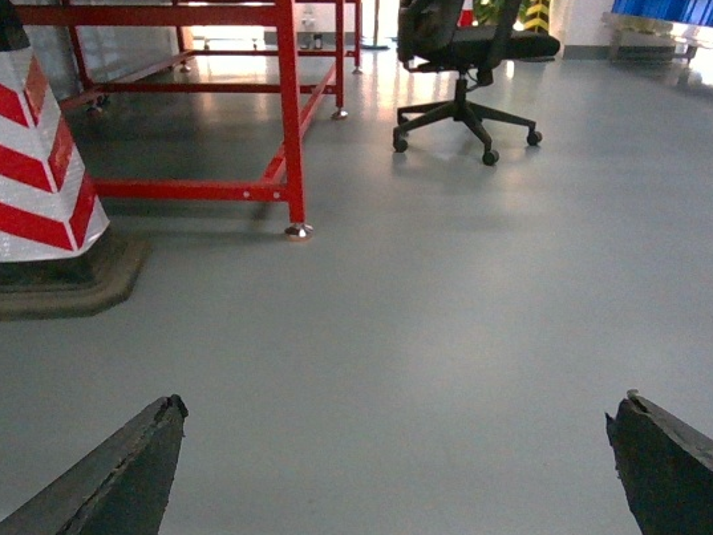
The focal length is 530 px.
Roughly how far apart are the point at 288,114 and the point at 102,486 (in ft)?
4.306

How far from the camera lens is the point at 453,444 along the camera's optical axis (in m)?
0.844

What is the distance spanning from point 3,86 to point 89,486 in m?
1.213

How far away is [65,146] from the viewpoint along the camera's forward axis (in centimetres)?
117.1

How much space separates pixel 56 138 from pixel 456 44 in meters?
1.389

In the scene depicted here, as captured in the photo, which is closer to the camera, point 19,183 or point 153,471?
point 153,471

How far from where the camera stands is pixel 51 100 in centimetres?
113.8

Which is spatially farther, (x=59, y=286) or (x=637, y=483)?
(x=59, y=286)

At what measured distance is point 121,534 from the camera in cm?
7.8

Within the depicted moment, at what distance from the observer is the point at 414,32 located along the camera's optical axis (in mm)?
2043

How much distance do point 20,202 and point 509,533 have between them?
3.654 feet

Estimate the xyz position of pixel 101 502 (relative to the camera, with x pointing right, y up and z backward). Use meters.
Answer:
(-0.037, -0.034, -0.074)

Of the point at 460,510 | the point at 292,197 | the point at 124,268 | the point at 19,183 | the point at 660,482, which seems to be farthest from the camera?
the point at 292,197

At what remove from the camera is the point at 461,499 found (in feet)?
2.480

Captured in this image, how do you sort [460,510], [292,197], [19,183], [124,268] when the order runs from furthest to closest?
[292,197]
[124,268]
[19,183]
[460,510]

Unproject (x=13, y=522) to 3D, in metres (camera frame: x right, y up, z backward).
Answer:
(-0.046, -0.034, -0.068)

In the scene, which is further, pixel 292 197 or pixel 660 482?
pixel 292 197

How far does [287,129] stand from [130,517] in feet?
4.333

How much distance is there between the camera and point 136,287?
1244mm

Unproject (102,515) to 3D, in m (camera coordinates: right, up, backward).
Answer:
(-0.037, -0.036, -0.074)

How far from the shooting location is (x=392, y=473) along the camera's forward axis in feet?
2.603

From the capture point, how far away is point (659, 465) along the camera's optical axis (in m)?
0.084

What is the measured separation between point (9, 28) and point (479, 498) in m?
1.190
